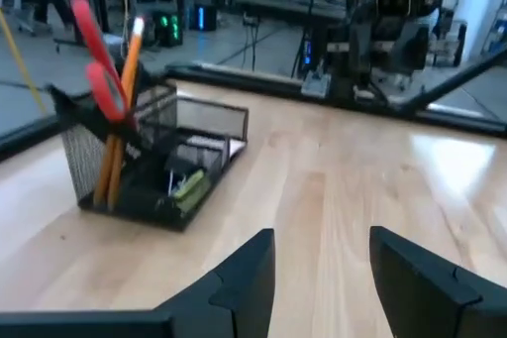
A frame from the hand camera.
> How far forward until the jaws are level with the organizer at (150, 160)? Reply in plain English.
Something like 207 mm.
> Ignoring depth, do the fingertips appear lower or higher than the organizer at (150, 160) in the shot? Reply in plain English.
In the shot, the fingertips appear lower than the organizer at (150, 160).
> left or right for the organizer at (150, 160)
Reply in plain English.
Left, that's it.
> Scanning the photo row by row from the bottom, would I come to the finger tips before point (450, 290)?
No.
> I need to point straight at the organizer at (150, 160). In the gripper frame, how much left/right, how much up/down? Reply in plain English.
Move 149 mm to the left and 32 mm down.
